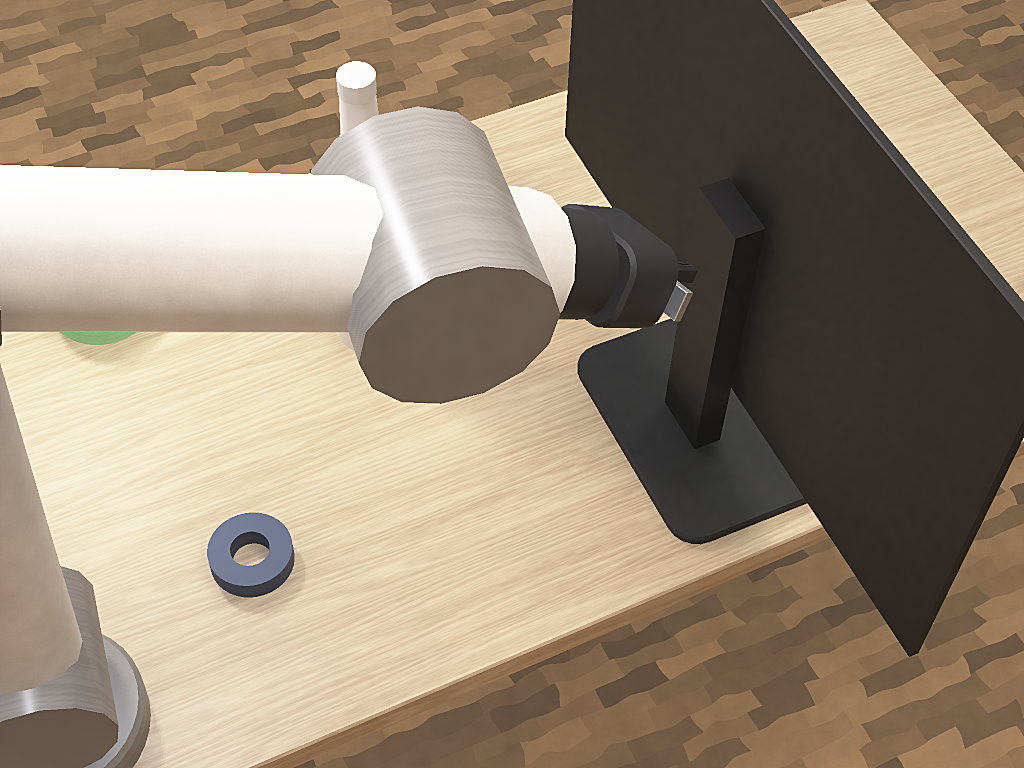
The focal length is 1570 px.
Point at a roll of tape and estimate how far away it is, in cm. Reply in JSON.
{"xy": [258, 573], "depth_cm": 126.0}
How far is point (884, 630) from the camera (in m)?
2.055
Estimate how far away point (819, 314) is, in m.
1.108
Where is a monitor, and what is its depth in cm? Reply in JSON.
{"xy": [793, 301], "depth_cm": 113.9}
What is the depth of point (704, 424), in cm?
132.3
